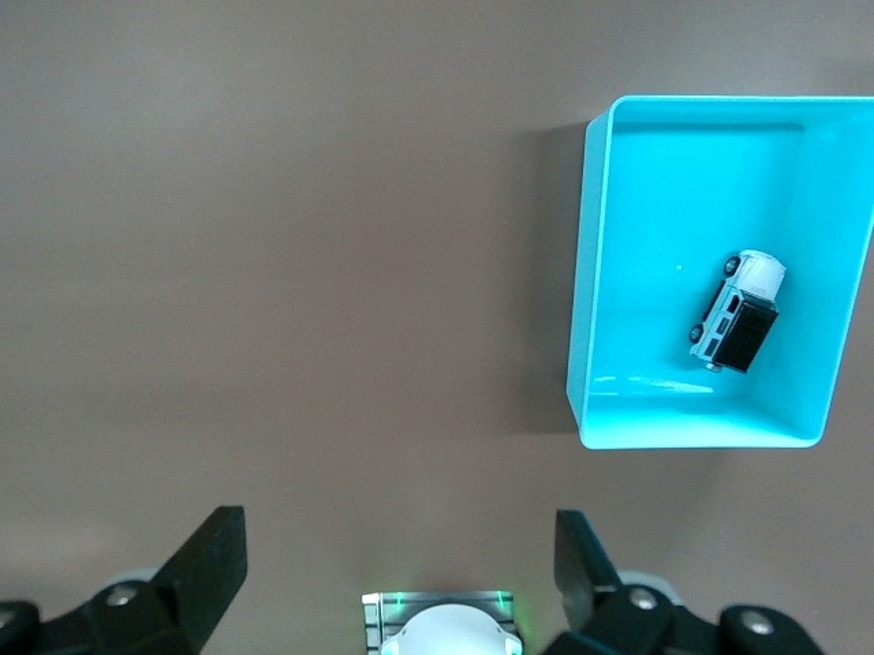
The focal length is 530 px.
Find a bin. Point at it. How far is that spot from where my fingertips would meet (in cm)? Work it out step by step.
Where the fingertips would meet: pixel (405, 521), depth ≈ 16.4 cm
Bin: pixel (589, 300), depth ≈ 48.1 cm
Forward = object depth − fingertip depth = 48.1 − 16.4 = 31.7 cm
Right of the fingertips ≈ 14.6 cm
Down from the fingertips ≈ -8.6 cm
Total distance = √(forward² + right² + down²) = √(31.7² + 14.6² + (-8.6)²) = 35.9 cm
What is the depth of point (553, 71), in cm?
51.0
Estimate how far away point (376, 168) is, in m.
0.53
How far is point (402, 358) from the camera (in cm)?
59.4
